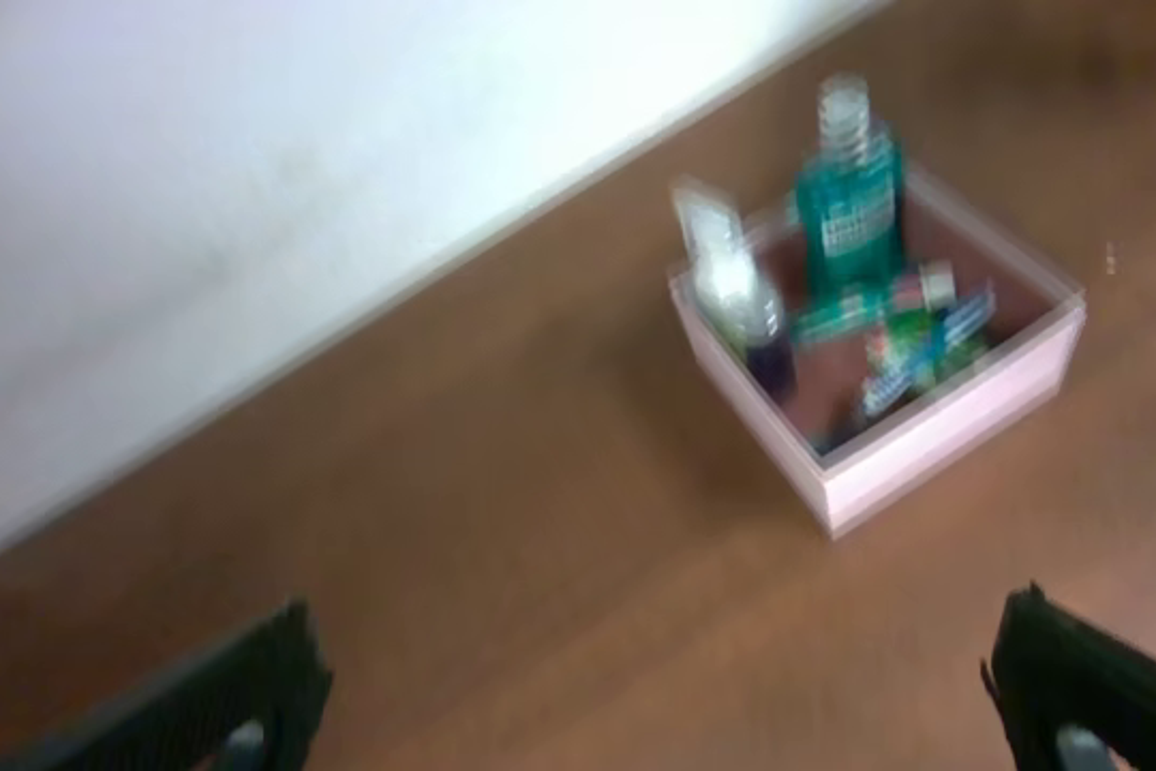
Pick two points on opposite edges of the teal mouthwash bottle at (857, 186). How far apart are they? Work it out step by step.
Physical size ≈ 7.6 cm
Edges: (797, 186), (902, 186)
Size in the image = 902 − 797 = 105 px
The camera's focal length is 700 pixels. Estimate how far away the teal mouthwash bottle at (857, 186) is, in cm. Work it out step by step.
Depth = focal length × physical size ÷ size in the image = 700 × 7.6 ÷ 105 = 50.7 cm
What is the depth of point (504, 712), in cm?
46.8
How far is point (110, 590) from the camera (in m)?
0.616
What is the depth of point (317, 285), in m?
0.677
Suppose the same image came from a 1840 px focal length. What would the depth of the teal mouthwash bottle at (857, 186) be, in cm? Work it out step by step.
Depth = focal length × physical size ÷ size in the image = 1840 × 7.6 ÷ 105 = 133.2 cm
